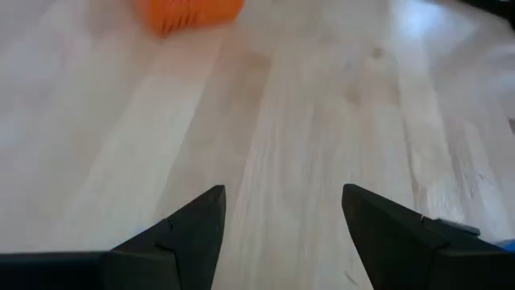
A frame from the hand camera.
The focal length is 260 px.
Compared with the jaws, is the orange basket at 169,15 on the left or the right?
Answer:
left
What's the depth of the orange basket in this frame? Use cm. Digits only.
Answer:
21.6
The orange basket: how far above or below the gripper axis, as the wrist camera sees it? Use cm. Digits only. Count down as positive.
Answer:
-8.5
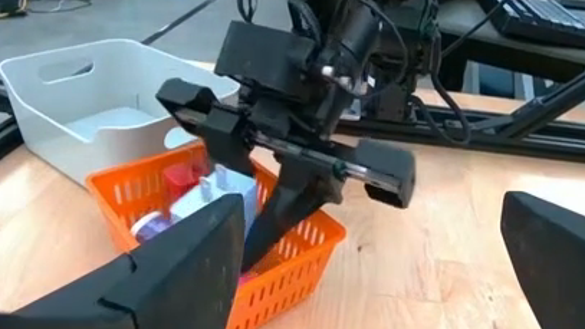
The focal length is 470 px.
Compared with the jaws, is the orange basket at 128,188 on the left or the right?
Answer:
left
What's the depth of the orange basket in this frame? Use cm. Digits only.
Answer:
33.5
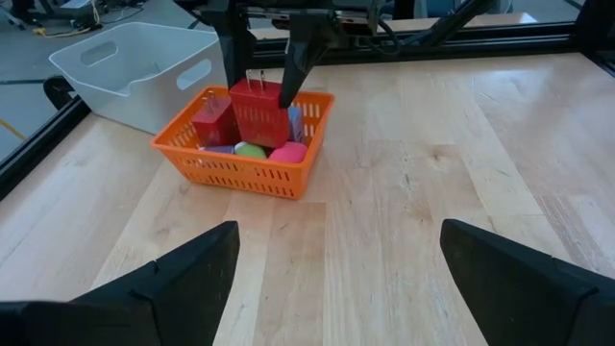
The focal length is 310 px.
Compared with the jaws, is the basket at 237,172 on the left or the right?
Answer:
left
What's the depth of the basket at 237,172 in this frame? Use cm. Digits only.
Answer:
28.6
